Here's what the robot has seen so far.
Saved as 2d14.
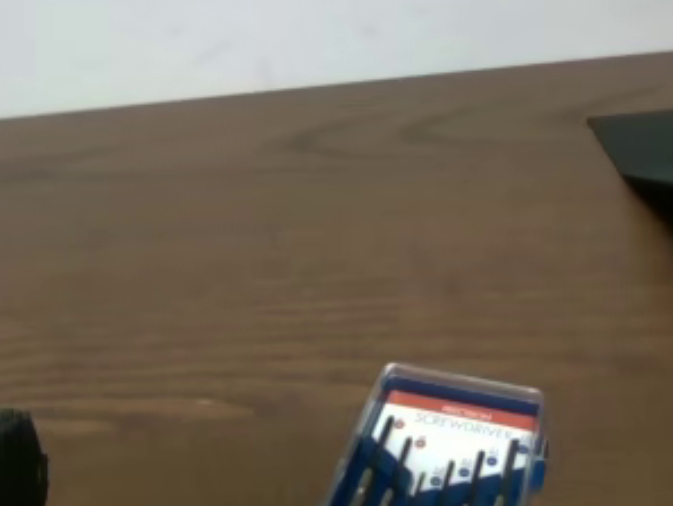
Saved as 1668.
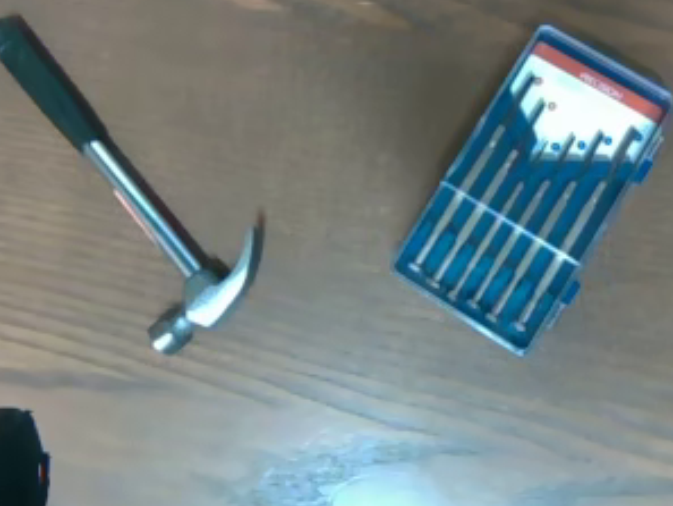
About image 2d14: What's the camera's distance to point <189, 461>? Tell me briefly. Maybe 31.5 centimeters.
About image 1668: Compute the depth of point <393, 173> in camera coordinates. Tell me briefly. It's 33.5 centimeters away.
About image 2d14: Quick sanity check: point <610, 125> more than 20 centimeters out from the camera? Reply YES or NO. YES
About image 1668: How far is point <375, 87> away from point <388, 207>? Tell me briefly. Somewhere around 5.7 centimeters.
